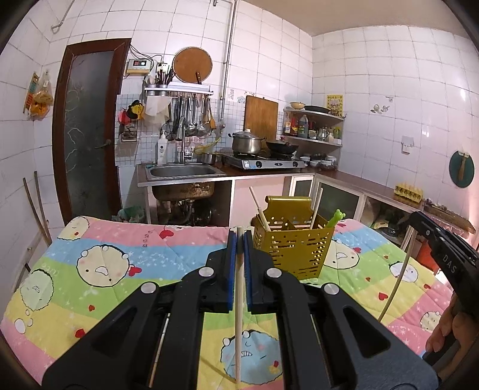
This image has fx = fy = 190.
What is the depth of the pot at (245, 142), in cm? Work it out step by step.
True span ≈ 27.0 cm
Opposite edges: (231, 146), (263, 138)
Span in the image = sqrt((263 - 231)^2 + (146 - 138)^2) = 33 px
Distance from the camera = focal length * true span / span in the image = 190 * 27.0 / 33 = 155.5 cm
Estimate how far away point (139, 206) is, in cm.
137.6
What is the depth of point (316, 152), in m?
2.270
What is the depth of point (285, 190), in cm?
161.1
